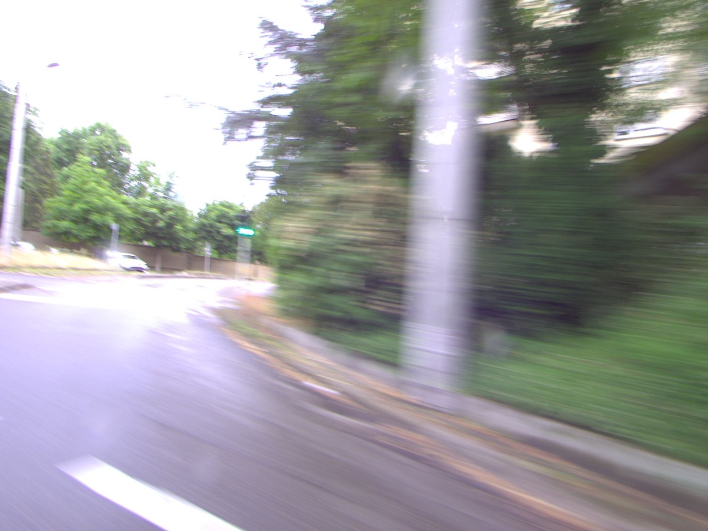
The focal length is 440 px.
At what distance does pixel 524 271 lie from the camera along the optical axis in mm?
5089

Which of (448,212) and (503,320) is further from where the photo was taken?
(503,320)

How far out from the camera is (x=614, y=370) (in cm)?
450

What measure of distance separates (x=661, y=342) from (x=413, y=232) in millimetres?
3143

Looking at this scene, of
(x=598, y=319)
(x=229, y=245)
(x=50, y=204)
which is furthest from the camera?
(x=229, y=245)

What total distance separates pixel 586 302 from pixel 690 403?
1704mm

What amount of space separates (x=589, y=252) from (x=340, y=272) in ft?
10.3

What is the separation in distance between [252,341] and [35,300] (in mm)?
5753

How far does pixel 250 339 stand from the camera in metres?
8.09

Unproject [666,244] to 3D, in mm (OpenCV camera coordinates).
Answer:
(4362, -283, 6167)

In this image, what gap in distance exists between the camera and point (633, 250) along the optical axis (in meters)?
5.19

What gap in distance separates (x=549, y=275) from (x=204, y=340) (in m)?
5.99

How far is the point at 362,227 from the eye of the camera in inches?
231

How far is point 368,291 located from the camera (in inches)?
263

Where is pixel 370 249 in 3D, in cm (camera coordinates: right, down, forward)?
(22, -20, 589)

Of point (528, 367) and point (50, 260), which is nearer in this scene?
point (528, 367)

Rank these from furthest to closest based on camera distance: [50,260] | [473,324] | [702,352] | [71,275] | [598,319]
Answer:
[50,260], [71,275], [473,324], [598,319], [702,352]

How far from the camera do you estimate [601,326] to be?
526 centimetres

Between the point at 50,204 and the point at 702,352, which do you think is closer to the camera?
the point at 702,352

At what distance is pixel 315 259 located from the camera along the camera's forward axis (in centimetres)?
674

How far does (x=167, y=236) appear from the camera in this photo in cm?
4153

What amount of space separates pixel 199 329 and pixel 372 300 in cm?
433

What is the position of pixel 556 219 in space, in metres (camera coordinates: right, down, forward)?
(2.23, -0.49, 4.85)
